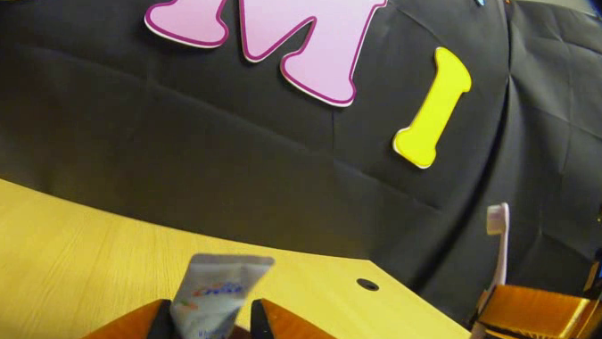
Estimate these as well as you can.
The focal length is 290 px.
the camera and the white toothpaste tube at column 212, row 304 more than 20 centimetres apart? No
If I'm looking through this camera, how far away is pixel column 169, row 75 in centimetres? 33.3 centimetres
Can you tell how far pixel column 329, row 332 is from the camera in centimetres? 32.4 centimetres
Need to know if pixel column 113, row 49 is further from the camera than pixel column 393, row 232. No
